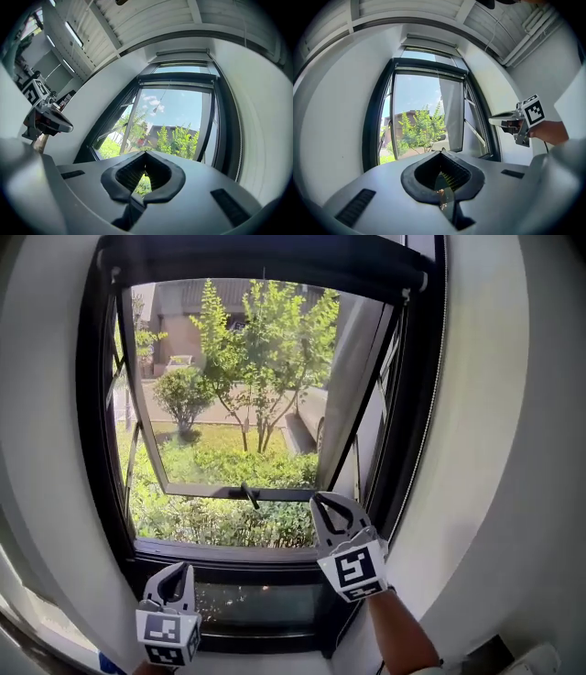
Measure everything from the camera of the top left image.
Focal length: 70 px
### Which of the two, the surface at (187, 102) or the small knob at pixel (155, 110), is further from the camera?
small knob at pixel (155, 110)

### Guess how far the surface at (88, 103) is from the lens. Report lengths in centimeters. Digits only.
39.0

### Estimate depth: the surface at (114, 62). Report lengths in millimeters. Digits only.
454

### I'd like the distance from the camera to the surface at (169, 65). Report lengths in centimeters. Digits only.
93.0

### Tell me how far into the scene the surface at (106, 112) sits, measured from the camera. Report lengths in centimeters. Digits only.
50.3

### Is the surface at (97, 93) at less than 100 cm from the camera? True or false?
true

